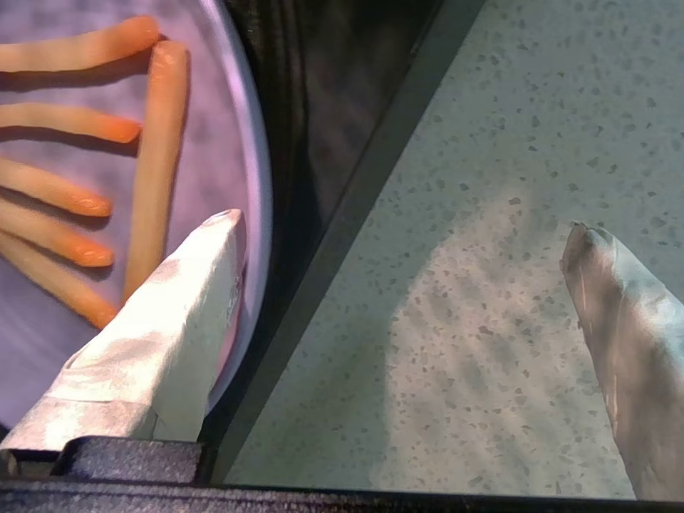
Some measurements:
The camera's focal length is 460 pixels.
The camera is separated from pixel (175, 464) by 62 mm.
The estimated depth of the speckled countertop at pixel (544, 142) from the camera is 157 mm.
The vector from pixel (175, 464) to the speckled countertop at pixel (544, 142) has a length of 149 mm.
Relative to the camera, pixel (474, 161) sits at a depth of 169 mm.
